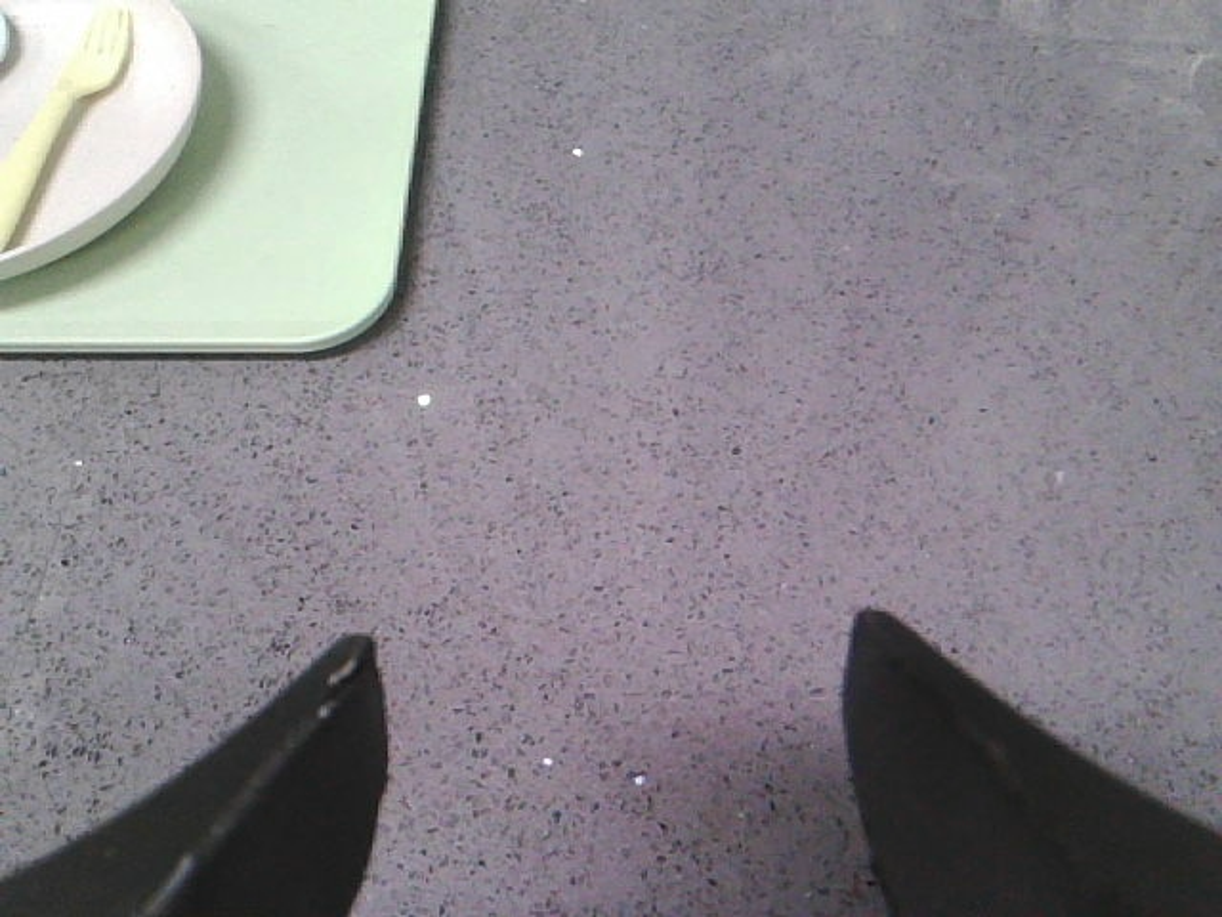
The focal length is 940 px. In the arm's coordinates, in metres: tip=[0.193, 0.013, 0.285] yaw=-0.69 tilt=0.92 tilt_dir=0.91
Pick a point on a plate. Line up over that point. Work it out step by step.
Plate: pixel (125, 142)
Spot straight below the gripper: (659, 888)
Error right in the image ~ -0.225 m
Error up in the image ~ 0.303 m
Image right, in the arm's axes = (cos(yaw), sin(yaw)) = (cos(-0.69), sin(-0.69)) = (0.771, -0.637)
Image up, in the arm's axes = (-sin(yaw), cos(yaw)) = (0.637, 0.771)
Move = error right * image right + error up * image up = -0.225 * (0.771, -0.637) + 0.303 * (0.637, 0.771) = (0.020, 0.377) m
Goal = tip + move = (0.193, 0.013) + (0.020, 0.377) = (0.213, 0.390) m
Length of the move = sqrt(0.020**2 + 0.377**2) = 0.378 m
Already lined up (within 0.02 m)? 0.378 >= 0.02, so no
